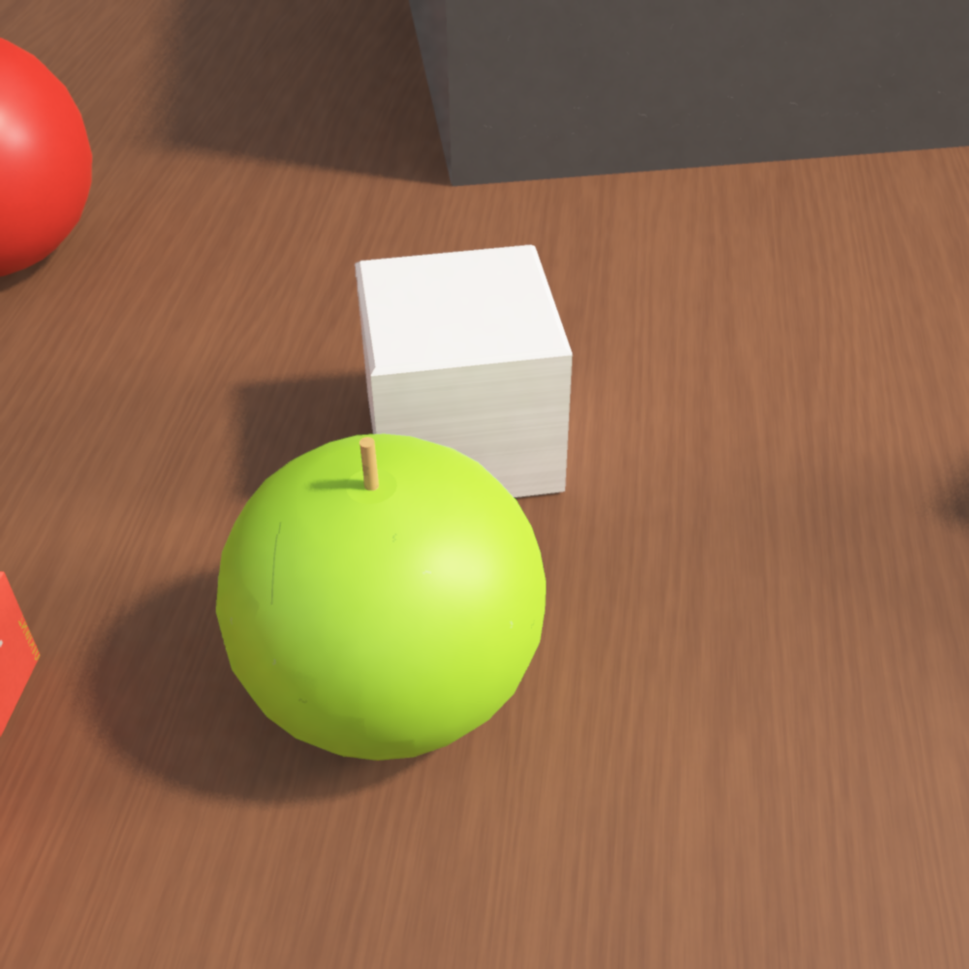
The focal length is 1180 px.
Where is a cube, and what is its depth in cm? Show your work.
Location: (470, 360)
Opposite edges: (367, 385), (571, 366)
Apparent size = √((571 − 367)² + (385 − 366)²) = 205 px
Real size ≈ 4.4 cm
Depth = focal length × real size ÷ apparent size = 1180 × 4.4 ÷ 205 = 25.3 cm
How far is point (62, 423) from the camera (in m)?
0.304
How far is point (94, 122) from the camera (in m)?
0.424
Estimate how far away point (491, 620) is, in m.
0.201
